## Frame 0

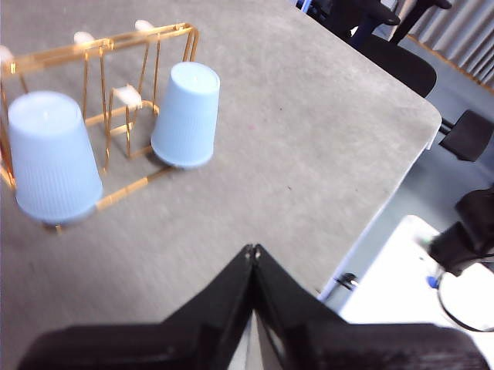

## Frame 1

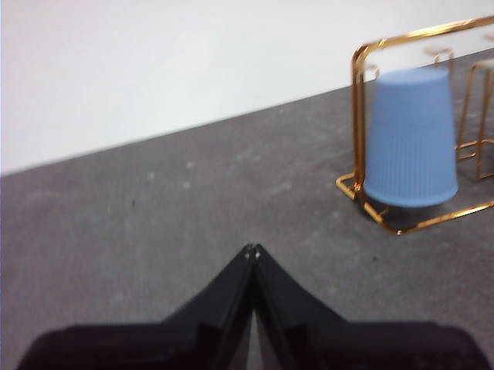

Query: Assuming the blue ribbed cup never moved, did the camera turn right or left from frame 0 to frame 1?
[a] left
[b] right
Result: a
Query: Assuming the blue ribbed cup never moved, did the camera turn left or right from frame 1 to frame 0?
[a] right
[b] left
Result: a
